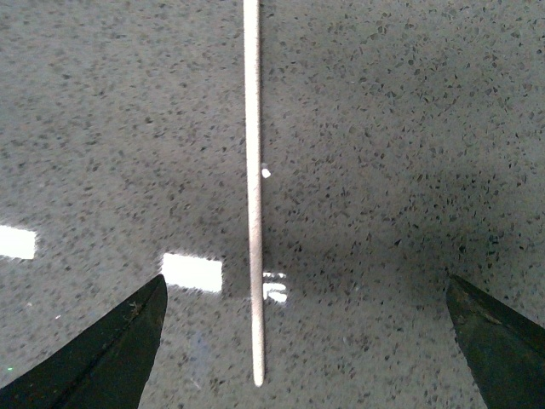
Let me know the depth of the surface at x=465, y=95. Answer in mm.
148mm or so.
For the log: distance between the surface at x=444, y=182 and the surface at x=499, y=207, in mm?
My estimate is 26mm.
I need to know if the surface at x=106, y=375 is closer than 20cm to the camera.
yes
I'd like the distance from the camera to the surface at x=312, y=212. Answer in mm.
It's about 158mm away.
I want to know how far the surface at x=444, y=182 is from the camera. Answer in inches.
The camera is 6in from the surface at x=444, y=182.
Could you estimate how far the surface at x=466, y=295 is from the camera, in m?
The depth is 0.09m.
